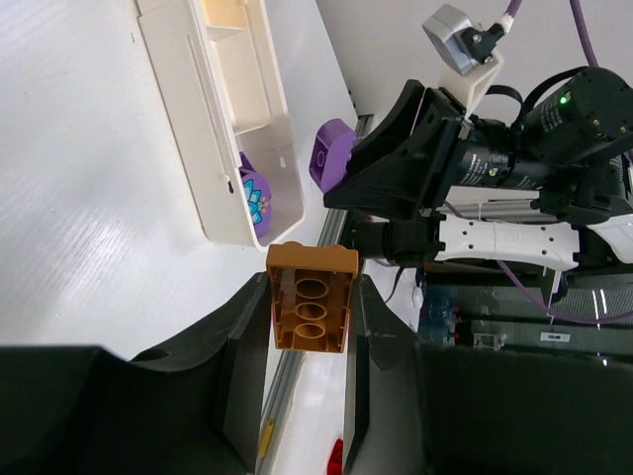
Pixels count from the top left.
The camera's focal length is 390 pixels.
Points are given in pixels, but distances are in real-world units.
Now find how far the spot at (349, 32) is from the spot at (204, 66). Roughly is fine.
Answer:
Approximately 46 cm.
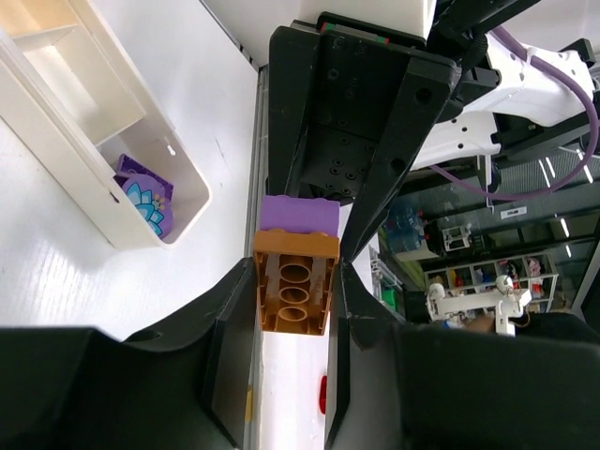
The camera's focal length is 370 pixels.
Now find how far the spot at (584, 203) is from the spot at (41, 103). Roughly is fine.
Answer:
Approximately 516 cm.
